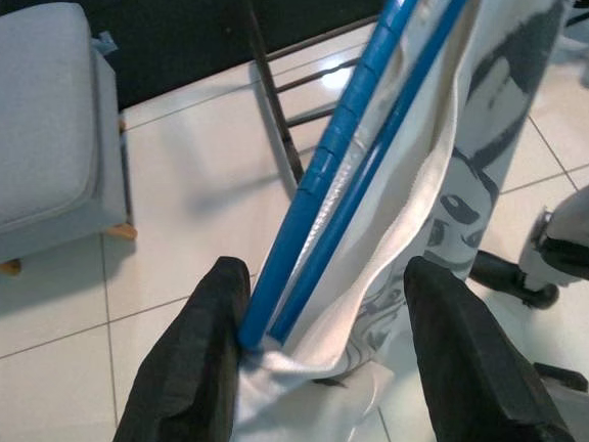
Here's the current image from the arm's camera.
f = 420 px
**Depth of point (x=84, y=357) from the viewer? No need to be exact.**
Close to 92 cm.

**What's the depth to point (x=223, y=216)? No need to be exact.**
Looks like 99 cm.

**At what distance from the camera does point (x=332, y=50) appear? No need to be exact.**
Maybe 116 cm.

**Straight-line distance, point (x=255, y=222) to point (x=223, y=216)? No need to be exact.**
~8 cm

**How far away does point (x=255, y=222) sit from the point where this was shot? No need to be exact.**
Estimated at 97 cm.

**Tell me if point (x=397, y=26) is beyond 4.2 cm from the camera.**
yes

